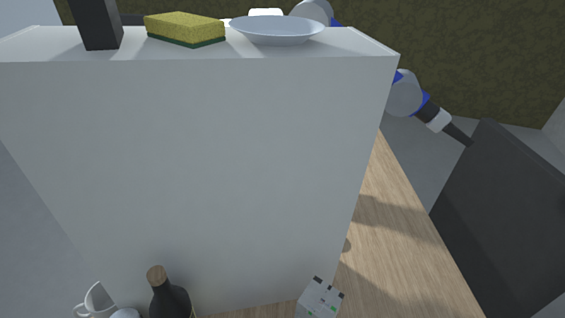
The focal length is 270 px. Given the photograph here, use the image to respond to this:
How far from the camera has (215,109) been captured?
362 millimetres

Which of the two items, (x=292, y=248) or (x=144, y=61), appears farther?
(x=292, y=248)

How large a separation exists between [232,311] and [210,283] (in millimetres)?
154

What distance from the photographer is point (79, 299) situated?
147.7 cm

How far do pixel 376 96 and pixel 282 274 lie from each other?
46.8 centimetres

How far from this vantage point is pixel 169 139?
1.231 feet

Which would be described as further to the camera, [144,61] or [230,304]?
[230,304]

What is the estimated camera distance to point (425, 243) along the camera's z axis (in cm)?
90.6

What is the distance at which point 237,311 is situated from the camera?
709 millimetres

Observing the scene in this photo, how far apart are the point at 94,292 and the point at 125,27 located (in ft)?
2.051

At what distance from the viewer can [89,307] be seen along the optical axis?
64.2cm

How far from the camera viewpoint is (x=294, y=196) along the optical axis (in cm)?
49.4

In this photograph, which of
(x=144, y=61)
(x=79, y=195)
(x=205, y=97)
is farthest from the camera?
(x=79, y=195)

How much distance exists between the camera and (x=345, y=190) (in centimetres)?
51.2

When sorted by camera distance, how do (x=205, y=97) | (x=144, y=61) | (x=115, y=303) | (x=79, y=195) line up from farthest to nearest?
(x=115, y=303), (x=79, y=195), (x=205, y=97), (x=144, y=61)

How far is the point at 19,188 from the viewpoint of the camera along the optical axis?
6.937 feet

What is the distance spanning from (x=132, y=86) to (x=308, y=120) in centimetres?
23.2

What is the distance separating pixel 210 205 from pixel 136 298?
1.063ft

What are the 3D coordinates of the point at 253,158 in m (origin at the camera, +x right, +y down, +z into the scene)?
(-0.046, -0.001, 0.423)

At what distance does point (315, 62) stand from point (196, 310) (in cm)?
65.1

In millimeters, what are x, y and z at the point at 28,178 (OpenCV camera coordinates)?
(-350, 26, 373)

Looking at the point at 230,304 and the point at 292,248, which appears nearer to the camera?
the point at 292,248

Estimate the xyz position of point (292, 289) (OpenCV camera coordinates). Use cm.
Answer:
(2.7, 34.1, 70.6)
